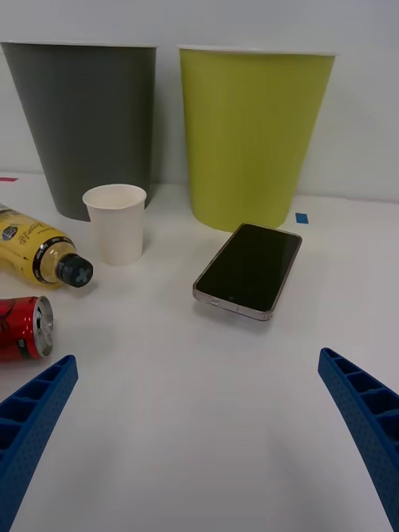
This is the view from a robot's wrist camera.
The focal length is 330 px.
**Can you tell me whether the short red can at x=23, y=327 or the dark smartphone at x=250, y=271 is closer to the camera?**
the short red can

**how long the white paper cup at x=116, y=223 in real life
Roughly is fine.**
approximately 10 cm

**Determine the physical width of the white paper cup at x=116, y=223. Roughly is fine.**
approximately 6 cm

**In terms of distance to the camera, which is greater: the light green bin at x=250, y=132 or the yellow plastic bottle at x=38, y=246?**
the light green bin

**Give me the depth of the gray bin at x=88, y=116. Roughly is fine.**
approximately 41 cm

